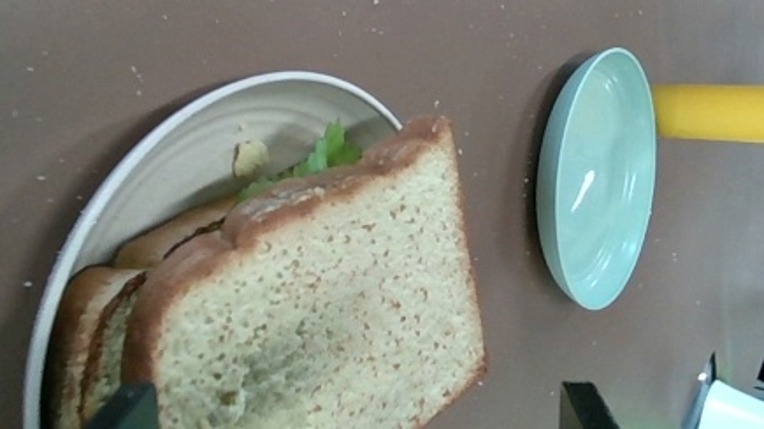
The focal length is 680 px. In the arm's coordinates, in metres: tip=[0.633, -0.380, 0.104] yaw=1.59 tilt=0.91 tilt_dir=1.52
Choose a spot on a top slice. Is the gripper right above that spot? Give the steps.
Top slice: pixel (302, 345)
Going straight down, the gripper lands at: (226, 342)
Error right in the picture ≈ 0.026 m
Error up in the picture ≈ -0.010 m
Picture right, in the arm's axes = (cos(yaw), sin(yaw)) = (cos(1.59), sin(1.59)) = (-0.019, 1.000)
Picture up, in the arm's axes = (-sin(yaw), cos(yaw)) = (-1.000, -0.019)
Move = error right × picture right + error up × picture up = 0.026 × (-0.019, 1.000) + (-0.010) × (-1.000, -0.019) = (0.010, 0.026) m
Target = tip + move = (0.633, -0.380) + (0.010, 0.026) = (0.643, -0.354) m
Length of the move = √(0.010² + 0.026²) = 0.028 m
Lined up (within 0.02 m)? 0.028 ≥ 0.02, so no
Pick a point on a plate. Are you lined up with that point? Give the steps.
Plate: pixel (172, 171)
Going straight down, the gripper lands at: (226, 342)
Error right in the picture ≈ 0.020 m (as if seen from straight overhead; perspective puts the point's pixel left of the landing spot)
Error up in the picture ≈ 0.042 m
Picture right, in the arm's axes = (cos(yaw), sin(yaw)) = (cos(1.59), sin(1.59)) = (-0.019, 1.000)
Picture up, in the arm's axes = (-sin(yaw), cos(yaw)) = (-1.000, -0.019)
Move = error right × picture right + error up × picture up = 0.020 × (-0.019, 1.000) + 0.042 × (-1.000, -0.019) = (-0.042, 0.019) m
Target = tip + move = (0.633, -0.380) + (-0.042, 0.019) = (0.591, -0.361) m
Length of the move = √((-0.042)² + 0.019²) = 0.046 m
Lined up (within 0.02 m)? 0.046 ≥ 0.02, so no
